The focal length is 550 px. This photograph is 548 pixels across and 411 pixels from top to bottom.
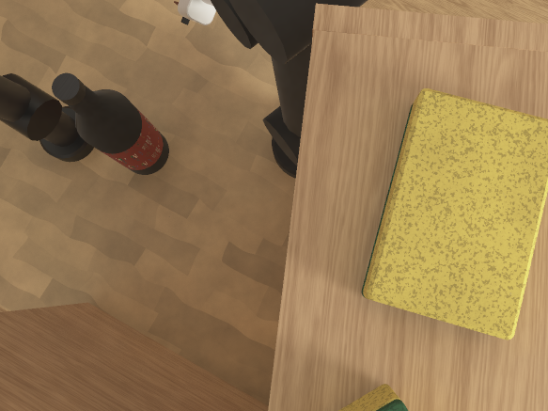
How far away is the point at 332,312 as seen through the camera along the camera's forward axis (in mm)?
270

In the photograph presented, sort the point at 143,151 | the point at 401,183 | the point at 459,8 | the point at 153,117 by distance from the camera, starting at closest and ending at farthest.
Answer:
the point at 401,183
the point at 143,151
the point at 153,117
the point at 459,8

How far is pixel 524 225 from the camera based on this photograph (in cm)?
24.7

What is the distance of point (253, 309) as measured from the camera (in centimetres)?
83.4

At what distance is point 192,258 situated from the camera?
84.9cm

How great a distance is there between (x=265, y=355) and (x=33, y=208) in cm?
43.5

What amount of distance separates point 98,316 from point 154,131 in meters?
0.281

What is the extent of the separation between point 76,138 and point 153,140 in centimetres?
14.9

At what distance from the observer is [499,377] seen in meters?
0.262

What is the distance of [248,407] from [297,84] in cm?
45.7

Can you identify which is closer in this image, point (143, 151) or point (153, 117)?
point (143, 151)

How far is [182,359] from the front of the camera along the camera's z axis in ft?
2.661

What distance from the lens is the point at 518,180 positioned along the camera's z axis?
0.250m

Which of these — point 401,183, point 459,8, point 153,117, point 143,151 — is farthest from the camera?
point 459,8

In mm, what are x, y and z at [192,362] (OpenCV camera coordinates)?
(-123, 236, 824)

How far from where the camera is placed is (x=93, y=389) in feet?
1.729

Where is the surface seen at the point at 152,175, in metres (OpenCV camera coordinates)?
(-0.193, -0.048, 0.870)

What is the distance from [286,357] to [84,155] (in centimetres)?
69.0

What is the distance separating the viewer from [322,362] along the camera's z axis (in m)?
0.267

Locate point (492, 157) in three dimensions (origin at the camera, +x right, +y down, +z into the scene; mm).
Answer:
(100, -22, 252)

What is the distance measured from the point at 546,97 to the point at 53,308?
639mm

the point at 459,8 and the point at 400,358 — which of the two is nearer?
the point at 400,358

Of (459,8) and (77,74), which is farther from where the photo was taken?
(459,8)
